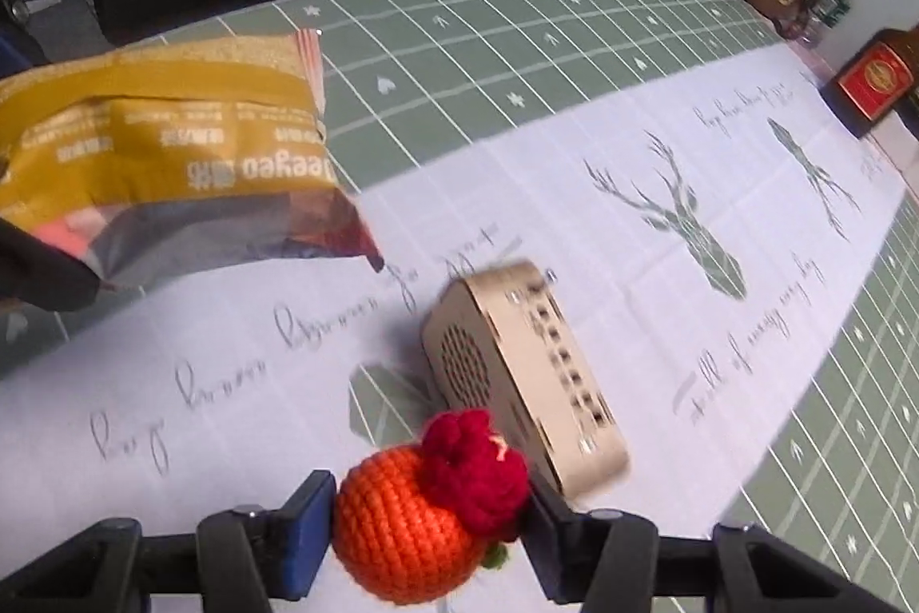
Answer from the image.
which is bigger, the crocheted orange toy seen at (422,510) or the snack bag seen at (151,164), in real life? Format: JSON
Answer: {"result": "snack bag"}
Going from the crocheted orange toy seen at (422,510) to the snack bag seen at (151,164), what are the camera-frame left/right, up/down and forward/back distances? In centimetres, please. Use signs: + is right and up and forward. Format: JSON
Answer: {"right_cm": -6.1, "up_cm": 7.6, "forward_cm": -0.4}
